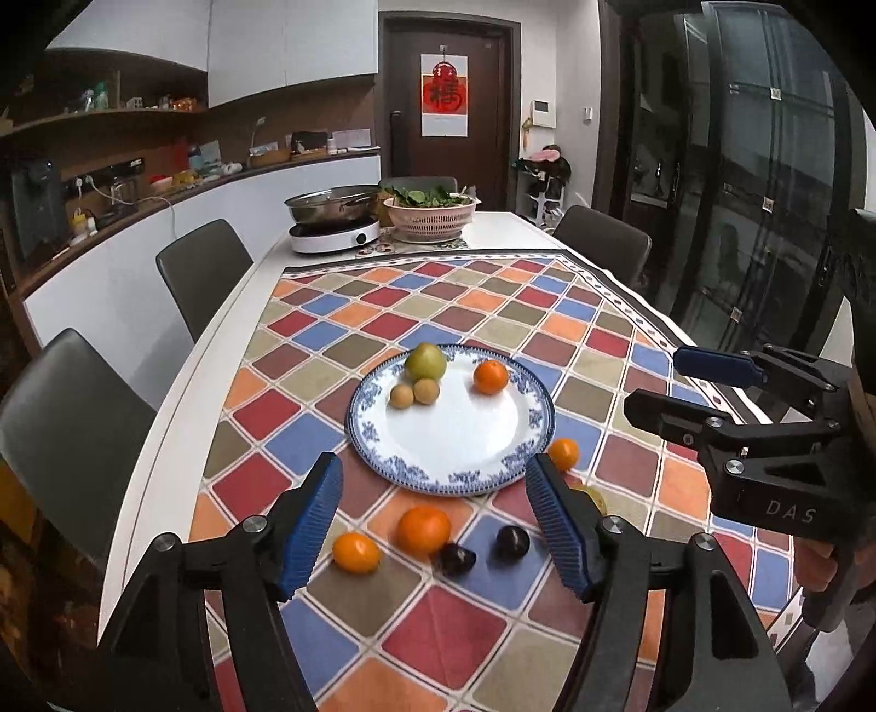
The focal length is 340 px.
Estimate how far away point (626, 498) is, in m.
0.271
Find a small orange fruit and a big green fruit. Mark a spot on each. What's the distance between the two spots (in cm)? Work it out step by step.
Small orange fruit: at (491, 377), depth ≈ 37.3 cm
Big green fruit: at (427, 362), depth ≈ 37.5 cm
Offset across the image ≈ 7.3 cm
Depth offset = 37.5 − 37.3 = 0.2 cm
Total distance = √(offset across the image² + depth offset²) = √(7.3² + 0.2²) = 7.3 cm
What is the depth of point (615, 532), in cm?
7.0
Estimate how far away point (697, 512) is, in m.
0.244
